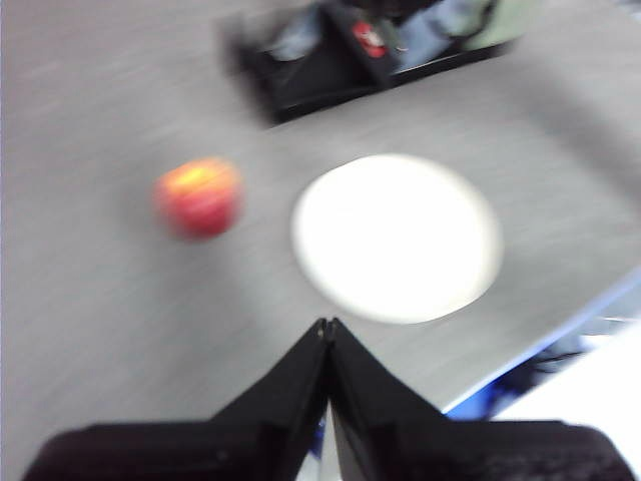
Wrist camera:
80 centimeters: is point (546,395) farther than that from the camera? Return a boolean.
false
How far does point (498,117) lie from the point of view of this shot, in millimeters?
Approximately 621 millimeters.
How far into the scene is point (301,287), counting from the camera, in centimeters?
Depth: 45.9 centimeters.
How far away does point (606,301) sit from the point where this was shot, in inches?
I'd say 19.3 inches.
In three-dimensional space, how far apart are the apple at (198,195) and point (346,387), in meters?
Close to 0.366 meters.
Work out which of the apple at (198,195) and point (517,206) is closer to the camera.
It looks like the apple at (198,195) is nearer.
